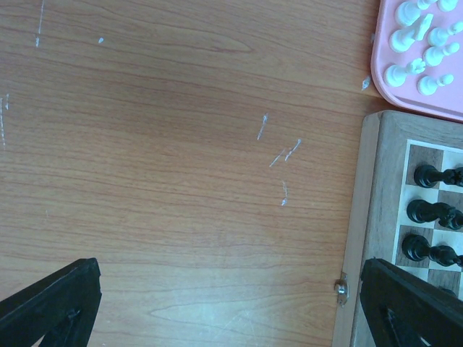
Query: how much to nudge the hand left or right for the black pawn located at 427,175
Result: I'd say 144 mm to the right.
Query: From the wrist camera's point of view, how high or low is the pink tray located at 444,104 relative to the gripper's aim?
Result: Target offset 25 mm up.
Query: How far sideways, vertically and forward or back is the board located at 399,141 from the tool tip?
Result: Move 126 mm to the right, 6 mm up and 129 mm forward.
